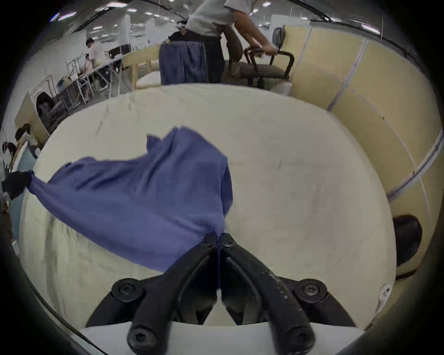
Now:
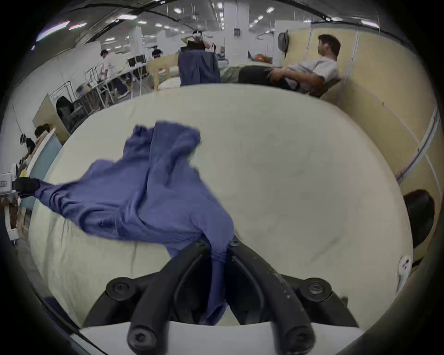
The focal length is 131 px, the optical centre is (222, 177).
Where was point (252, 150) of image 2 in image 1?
[252, 215]
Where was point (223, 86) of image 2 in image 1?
[211, 87]
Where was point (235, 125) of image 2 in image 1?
[228, 165]
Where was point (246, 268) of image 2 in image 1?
on the gripper
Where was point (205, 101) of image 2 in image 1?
[187, 115]
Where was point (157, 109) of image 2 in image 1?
[126, 126]
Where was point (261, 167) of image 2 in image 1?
[263, 243]
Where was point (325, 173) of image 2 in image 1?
[330, 232]
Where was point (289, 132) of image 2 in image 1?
[296, 173]
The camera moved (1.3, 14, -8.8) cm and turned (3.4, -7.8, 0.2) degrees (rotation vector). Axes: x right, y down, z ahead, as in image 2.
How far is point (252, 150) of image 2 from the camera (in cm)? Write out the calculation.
Match in image 1: (252, 215)
Lens distortion: small
Without the rotation = (252, 215) rotated by (-3.4, 7.8, -0.2) degrees = (272, 225)
Parallax in y = 225 - 150 = 75 px
Pixels from centre = 225 - 177 = 48 px
Depth = (focal length * move down - pixels from centre * move ahead) / parallax = (131 * 14 - 48 * (-8.8)) / 75 = (1834 - (-422.4)) / 75 = 2256.4 / 75 = 30.1 cm
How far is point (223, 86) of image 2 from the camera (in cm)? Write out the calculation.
Match in image 1: (211, 87)
Lens distortion: too large to triangulate
Depth by eye ≈ 60.8 cm
